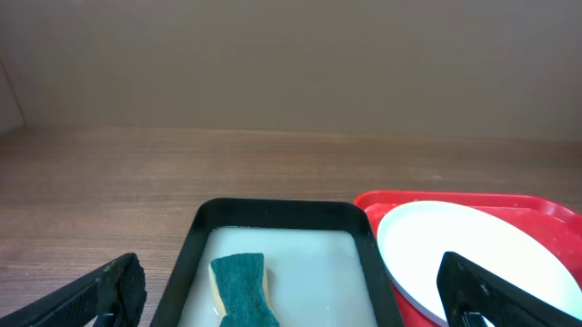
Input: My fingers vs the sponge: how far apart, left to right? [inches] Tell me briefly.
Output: Around 1.9 inches left.
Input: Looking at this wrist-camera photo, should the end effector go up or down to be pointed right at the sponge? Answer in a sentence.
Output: That's a move down.
